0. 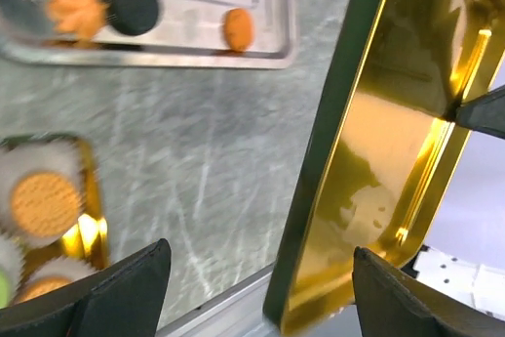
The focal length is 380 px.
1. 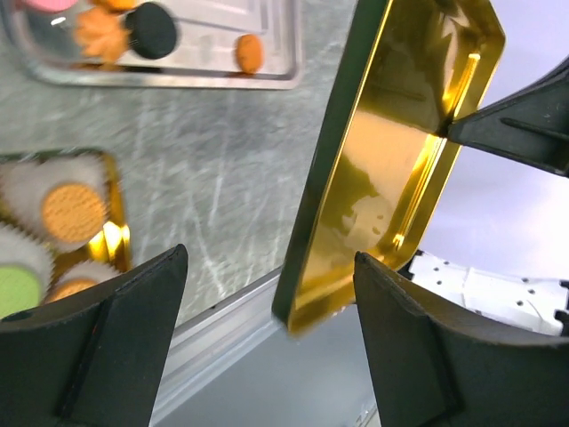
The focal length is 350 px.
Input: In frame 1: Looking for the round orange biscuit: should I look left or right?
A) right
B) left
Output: B
